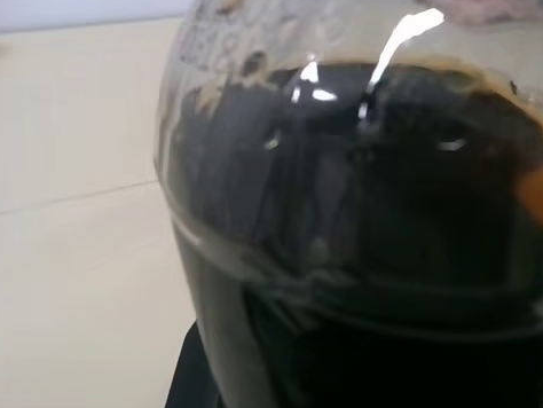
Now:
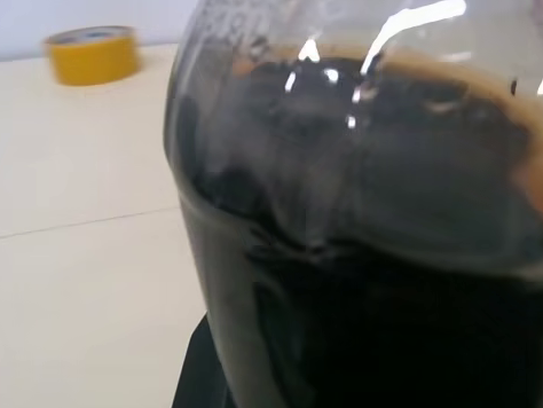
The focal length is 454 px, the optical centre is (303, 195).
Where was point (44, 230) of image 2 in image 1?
out of view
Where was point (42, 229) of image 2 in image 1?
out of view
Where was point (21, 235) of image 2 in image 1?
out of view
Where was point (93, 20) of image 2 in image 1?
out of view
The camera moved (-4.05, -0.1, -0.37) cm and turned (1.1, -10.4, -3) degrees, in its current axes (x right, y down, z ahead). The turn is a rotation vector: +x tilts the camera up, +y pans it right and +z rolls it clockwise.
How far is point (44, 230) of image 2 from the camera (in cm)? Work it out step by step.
Same point in image 1: out of view, so can't triangulate
Depth ~ 23.4 cm
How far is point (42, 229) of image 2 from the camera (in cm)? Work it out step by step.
Same point in image 1: out of view, so can't triangulate
Depth ~ 23.6 cm
